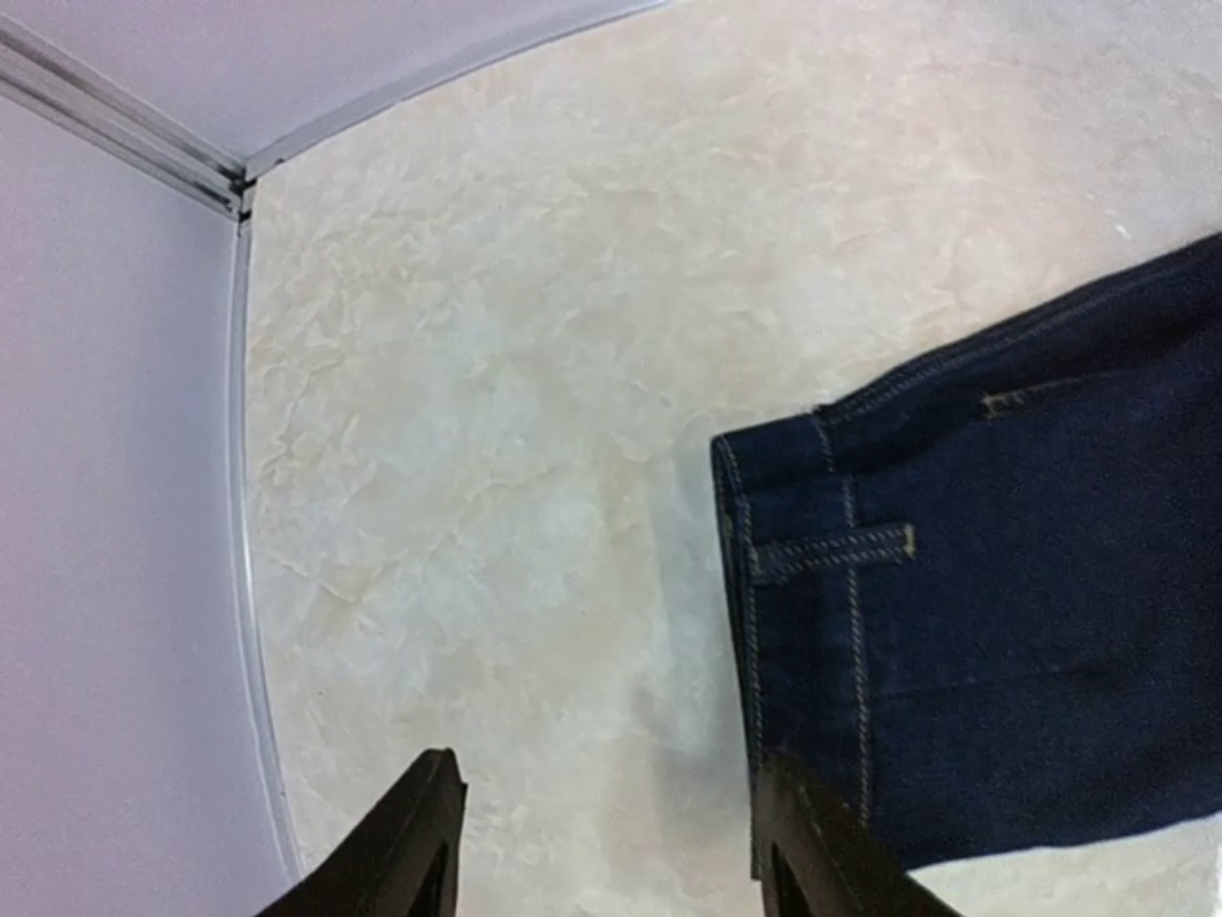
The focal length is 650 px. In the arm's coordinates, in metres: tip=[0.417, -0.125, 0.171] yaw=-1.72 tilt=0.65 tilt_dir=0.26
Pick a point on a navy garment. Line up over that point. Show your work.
Navy garment: pixel (974, 549)
Spot straight below the gripper: (730, 640)
Error right in the image ~ 0.095 m
Error up in the image ~ 0.034 m
Image right, in the arm's axes = (cos(yaw), sin(yaw)) = (cos(-1.72), sin(-1.72)) = (-0.149, -0.989)
Image up, in the arm's axes = (-sin(yaw), cos(yaw)) = (0.989, -0.149)
Move = error right * image right + error up * image up = 0.095 * (-0.149, -0.989) + 0.034 * (0.989, -0.149) = (0.019, -0.099) m
New position = tip + move = (0.417, -0.125) + (0.019, -0.099) = (0.436, -0.224) m
Distance to move = sqrt(0.019**2 + (-0.099)**2) = 0.101 m
Already lined up (within 0.02 m)? 0.101 >= 0.02, so no
